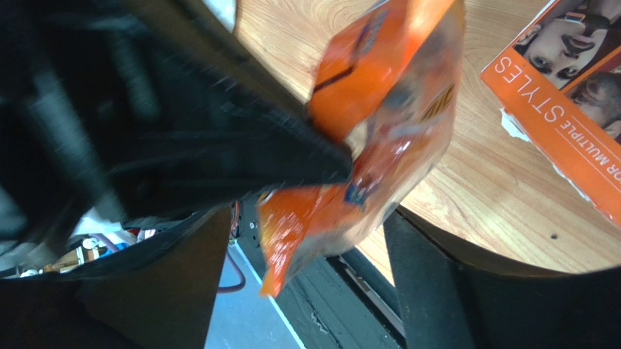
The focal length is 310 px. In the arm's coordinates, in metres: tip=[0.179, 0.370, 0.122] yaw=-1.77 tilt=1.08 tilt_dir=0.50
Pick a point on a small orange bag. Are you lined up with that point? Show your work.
Small orange bag: at (382, 98)
Going straight down, the gripper lands at: (427, 183)
Gap right in the image ≈ 0.057 m, ignoring height (the point only appears left of the landing spot because of the viewpoint)
Gap up in the image ≈ 0.046 m
Image right, in the arm's axes = (cos(yaw), sin(yaw)) = (cos(-1.77), sin(-1.77)) = (-0.198, -0.980)
Image up, in the arm's axes = (-sin(yaw), cos(yaw)) = (0.980, -0.198)
Move = gap right × image right + gap up × image up = 0.057 × (-0.198, -0.980) + 0.046 × (0.980, -0.198) = (0.034, -0.065) m
Target = tip + move = (0.179, 0.370) + (0.034, -0.065) = (0.213, 0.305) m
Length of the move = √(0.034² + (-0.065)²) = 0.073 m
Lined up (within 0.02 m)? 0.073 ≥ 0.02, so no
